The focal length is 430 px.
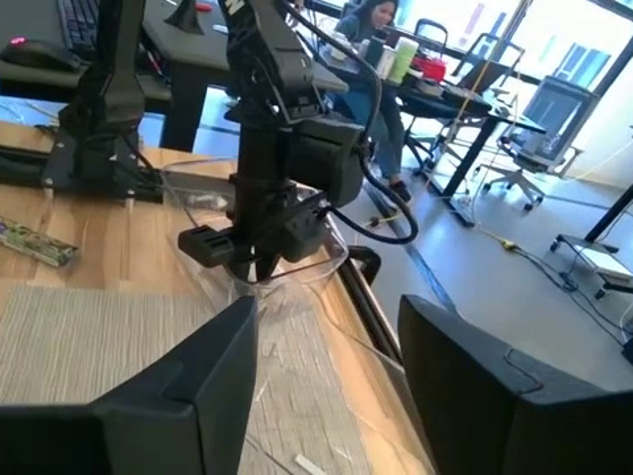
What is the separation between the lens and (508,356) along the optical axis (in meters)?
0.073

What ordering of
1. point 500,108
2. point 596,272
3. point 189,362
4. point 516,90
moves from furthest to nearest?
1. point 516,90
2. point 596,272
3. point 500,108
4. point 189,362

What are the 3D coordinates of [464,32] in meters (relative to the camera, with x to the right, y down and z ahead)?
(1.223, -1.701, 3.628)

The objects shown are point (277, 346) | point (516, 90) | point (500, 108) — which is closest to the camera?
point (277, 346)

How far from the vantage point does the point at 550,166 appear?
145.94 inches

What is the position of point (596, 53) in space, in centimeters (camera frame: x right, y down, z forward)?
(257.3, -169.7, 410.2)

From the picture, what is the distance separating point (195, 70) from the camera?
83.7 centimetres

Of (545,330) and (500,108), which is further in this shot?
(500,108)

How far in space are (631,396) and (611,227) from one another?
4243 millimetres

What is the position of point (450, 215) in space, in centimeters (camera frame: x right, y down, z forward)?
(96.4, -15.8, 318.0)

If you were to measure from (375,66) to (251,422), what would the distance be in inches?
86.05

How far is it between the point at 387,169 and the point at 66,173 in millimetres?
2465

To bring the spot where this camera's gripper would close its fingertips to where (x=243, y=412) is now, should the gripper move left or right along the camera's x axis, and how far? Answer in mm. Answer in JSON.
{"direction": "left", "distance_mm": 18}

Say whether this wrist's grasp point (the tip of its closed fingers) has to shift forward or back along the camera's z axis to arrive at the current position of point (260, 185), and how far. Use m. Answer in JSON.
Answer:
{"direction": "forward", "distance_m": 0.319}

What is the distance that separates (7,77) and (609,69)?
4980mm

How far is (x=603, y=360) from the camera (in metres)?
2.326

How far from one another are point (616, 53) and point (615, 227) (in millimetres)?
1661

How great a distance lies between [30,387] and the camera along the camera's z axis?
36.0cm

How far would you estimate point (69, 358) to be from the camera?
39.4cm

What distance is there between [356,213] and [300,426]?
2309mm

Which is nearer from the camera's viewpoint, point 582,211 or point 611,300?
point 611,300

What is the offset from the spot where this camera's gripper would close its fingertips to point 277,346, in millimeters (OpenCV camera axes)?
(-50, 110, 395)

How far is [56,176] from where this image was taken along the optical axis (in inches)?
22.36

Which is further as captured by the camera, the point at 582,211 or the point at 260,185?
the point at 582,211

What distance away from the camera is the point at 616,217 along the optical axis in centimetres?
320.1

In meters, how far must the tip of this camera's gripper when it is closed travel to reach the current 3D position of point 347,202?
0.305

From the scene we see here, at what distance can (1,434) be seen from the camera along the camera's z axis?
35mm
